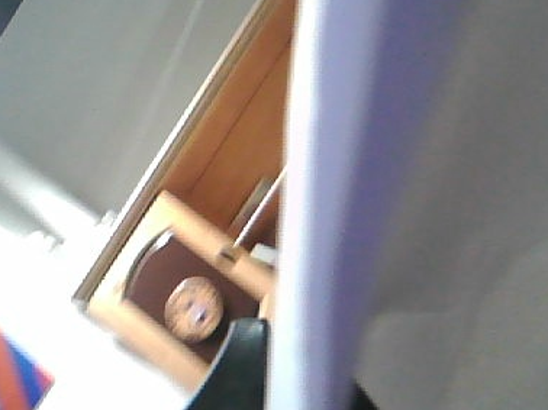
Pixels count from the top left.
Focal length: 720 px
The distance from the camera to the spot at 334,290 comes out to 103mm.
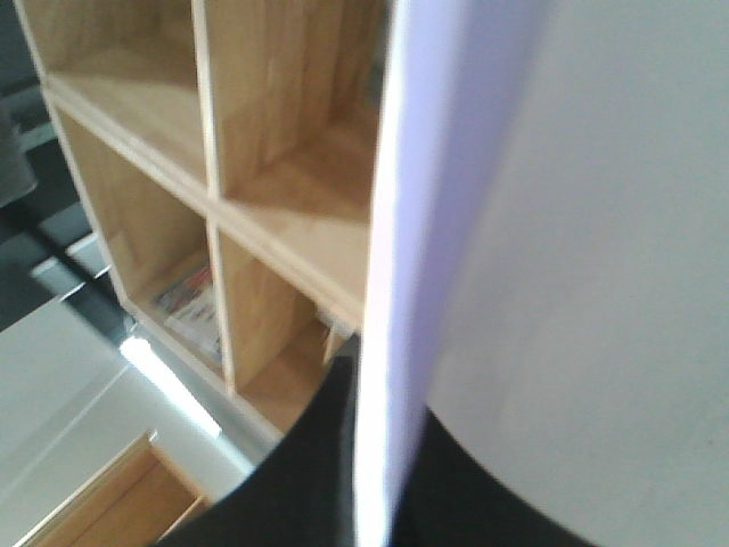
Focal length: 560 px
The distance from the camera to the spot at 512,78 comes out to 152mm.
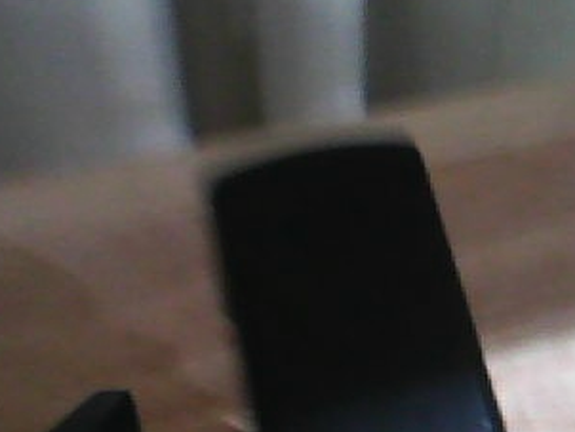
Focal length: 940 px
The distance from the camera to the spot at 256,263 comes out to 157mm.
